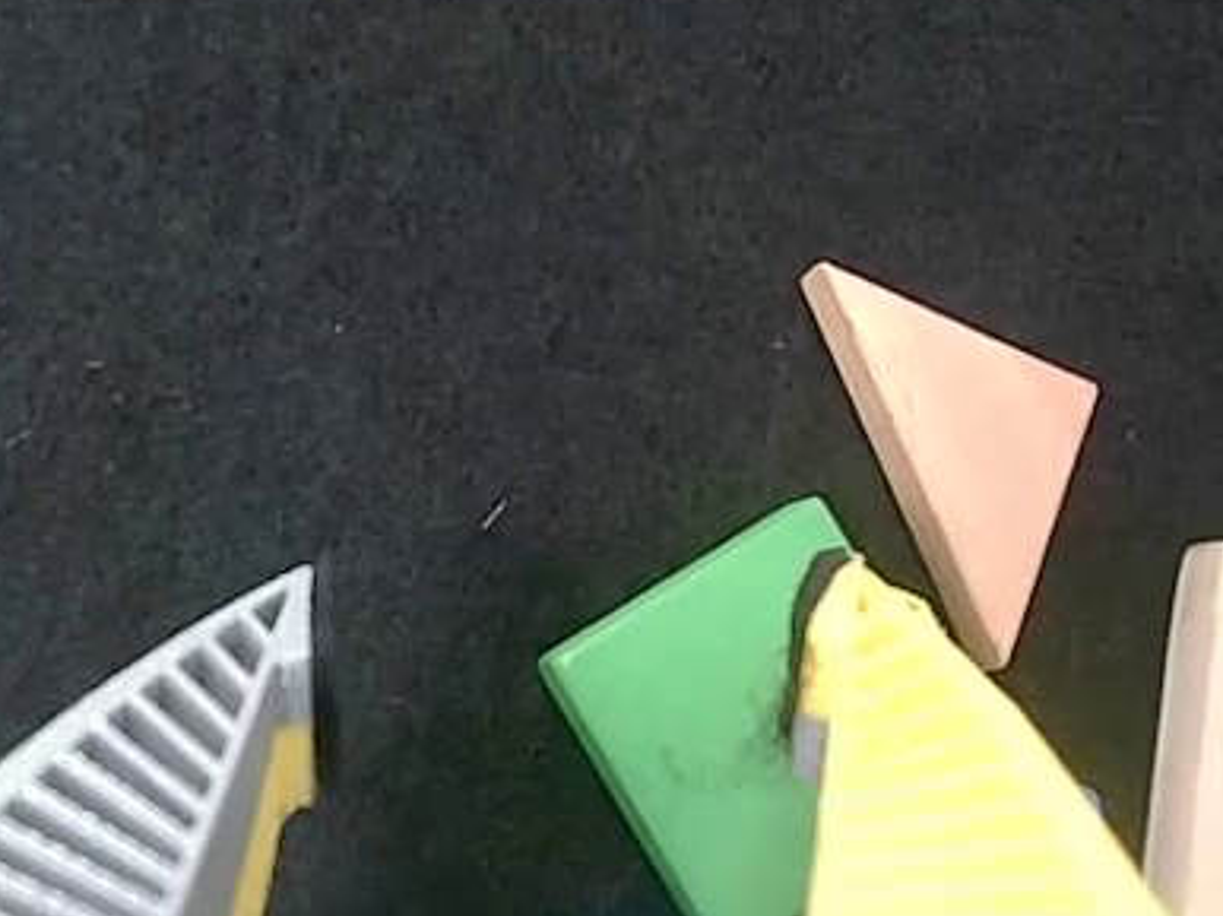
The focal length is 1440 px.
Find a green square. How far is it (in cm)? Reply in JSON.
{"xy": [673, 686], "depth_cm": 15.1}
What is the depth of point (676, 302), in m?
0.167
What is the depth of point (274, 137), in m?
0.167
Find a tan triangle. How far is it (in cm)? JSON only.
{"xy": [977, 426], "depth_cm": 16.5}
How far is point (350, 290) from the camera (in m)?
0.165
